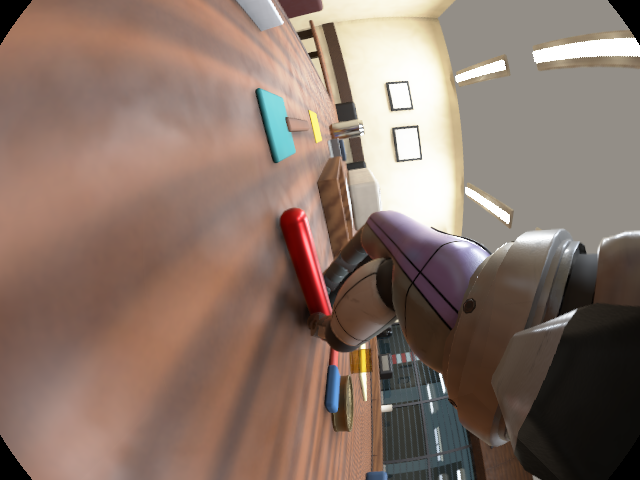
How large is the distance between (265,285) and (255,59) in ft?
0.521

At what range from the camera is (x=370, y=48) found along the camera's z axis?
271.9 centimetres

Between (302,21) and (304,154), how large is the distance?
394.1cm

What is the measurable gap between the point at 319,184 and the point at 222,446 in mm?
302

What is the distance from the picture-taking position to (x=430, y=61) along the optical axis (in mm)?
2666

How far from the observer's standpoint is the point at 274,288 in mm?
122

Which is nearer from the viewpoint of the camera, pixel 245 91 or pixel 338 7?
pixel 245 91

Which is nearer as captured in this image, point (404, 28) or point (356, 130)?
point (356, 130)

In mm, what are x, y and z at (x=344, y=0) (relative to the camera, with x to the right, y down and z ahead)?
(339, -3312, 1839)

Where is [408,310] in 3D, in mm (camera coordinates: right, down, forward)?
(29, 23, 67)

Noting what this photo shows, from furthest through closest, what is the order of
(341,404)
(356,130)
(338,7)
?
(338,7)
(356,130)
(341,404)

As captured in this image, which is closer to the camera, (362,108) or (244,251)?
(244,251)

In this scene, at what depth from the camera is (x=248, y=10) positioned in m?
0.102

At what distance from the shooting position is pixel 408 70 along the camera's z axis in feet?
9.263

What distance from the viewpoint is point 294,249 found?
0.473ft

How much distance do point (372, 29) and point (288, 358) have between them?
440.4 cm

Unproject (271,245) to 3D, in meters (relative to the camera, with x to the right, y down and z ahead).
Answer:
(-0.028, 0.003, 0.128)

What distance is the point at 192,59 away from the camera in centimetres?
6.0

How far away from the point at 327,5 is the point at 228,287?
3822 millimetres

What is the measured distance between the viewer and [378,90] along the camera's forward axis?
3078mm

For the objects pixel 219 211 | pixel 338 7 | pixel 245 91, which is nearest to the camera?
pixel 219 211

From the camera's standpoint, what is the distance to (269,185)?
13.6 cm

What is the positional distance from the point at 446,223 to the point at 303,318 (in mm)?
4664
